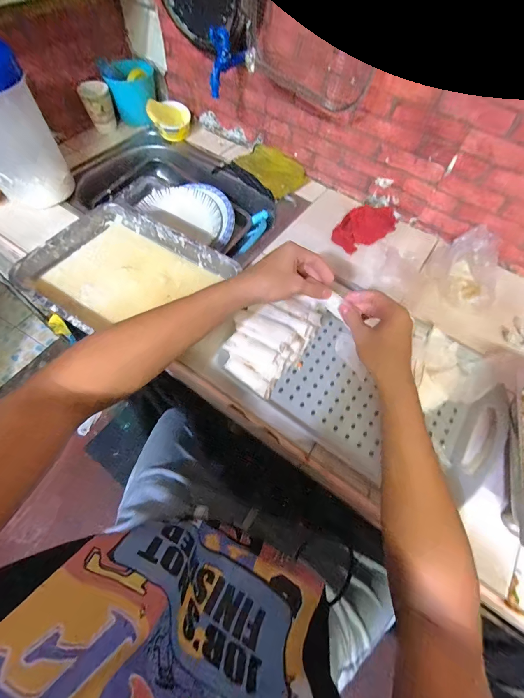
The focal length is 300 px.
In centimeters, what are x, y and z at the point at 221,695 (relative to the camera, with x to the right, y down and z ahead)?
(-3.6, 31.0, 26.5)

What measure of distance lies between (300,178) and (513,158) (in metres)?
0.428

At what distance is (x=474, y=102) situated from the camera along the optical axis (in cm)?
51.0

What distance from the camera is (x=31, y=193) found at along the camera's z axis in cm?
65.2

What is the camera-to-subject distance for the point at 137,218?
620 mm

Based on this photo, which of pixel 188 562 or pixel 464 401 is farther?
pixel 464 401

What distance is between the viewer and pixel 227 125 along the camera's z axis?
0.833 m

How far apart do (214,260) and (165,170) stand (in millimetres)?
470

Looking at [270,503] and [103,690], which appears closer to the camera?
[103,690]

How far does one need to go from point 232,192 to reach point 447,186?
0.505m

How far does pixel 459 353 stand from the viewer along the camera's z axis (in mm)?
528

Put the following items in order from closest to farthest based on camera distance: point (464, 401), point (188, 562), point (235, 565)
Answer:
point (188, 562), point (235, 565), point (464, 401)

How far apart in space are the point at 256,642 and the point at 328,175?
89.5cm

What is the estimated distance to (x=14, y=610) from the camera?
192 mm

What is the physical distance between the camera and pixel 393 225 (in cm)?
70.2

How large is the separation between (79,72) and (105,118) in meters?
0.105

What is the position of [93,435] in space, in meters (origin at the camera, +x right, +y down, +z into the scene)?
(-0.701, 0.363, 1.238)

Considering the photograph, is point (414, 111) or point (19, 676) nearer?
point (19, 676)

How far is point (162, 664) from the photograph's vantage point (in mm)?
246

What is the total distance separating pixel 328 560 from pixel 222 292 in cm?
49.1

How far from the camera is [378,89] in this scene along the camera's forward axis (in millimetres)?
578

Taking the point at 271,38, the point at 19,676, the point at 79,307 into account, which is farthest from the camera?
the point at 271,38

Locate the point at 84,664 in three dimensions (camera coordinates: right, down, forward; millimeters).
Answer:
(-108, 191, 180)
